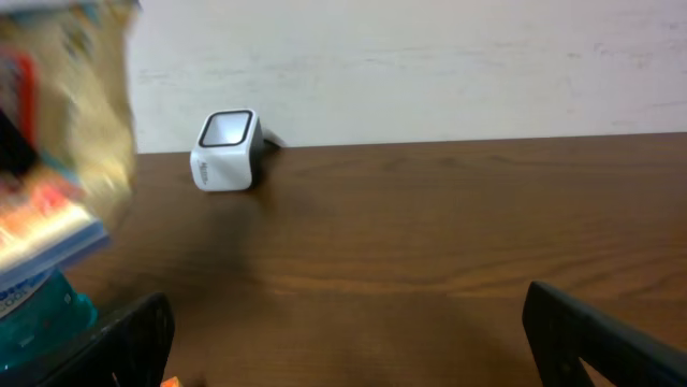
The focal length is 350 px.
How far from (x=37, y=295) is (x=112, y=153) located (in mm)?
140

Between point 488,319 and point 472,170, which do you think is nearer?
point 488,319

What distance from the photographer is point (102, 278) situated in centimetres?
37.3

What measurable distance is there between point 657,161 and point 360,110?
0.428 meters

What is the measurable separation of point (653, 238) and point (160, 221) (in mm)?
565

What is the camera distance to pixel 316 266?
361 millimetres

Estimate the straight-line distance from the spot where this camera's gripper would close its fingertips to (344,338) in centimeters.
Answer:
20.7

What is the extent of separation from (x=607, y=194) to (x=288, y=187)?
1.350 feet

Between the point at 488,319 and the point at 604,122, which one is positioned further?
the point at 604,122

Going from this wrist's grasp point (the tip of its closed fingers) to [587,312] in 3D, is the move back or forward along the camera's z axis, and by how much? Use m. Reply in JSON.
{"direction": "back", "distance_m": 0.021}

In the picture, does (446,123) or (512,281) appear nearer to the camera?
(512,281)

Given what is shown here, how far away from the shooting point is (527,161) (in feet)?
1.673

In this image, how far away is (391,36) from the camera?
516 mm

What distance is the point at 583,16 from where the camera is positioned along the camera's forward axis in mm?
479

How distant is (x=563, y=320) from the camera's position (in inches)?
3.12

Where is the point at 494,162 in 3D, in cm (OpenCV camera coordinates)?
(22.9, -4.3, 51.6)

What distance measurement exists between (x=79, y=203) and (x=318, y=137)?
45.4 centimetres

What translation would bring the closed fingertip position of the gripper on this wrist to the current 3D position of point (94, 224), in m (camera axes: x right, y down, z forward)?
(-0.127, -0.018, 0.085)

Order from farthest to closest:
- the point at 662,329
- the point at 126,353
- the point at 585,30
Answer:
the point at 585,30
the point at 662,329
the point at 126,353

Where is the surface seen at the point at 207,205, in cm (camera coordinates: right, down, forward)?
(-18.4, 1.9, 48.4)

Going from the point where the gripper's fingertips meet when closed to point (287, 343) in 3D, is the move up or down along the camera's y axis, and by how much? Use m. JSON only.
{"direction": "down", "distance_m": 0.089}

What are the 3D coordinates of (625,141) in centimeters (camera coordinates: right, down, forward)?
(44.2, -7.8, 53.5)

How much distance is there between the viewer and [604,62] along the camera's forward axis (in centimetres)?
50.5

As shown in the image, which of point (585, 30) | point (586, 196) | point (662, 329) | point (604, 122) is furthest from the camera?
point (604, 122)

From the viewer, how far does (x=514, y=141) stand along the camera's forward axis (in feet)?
1.874

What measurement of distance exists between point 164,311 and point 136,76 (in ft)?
2.056

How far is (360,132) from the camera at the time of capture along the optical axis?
599 mm
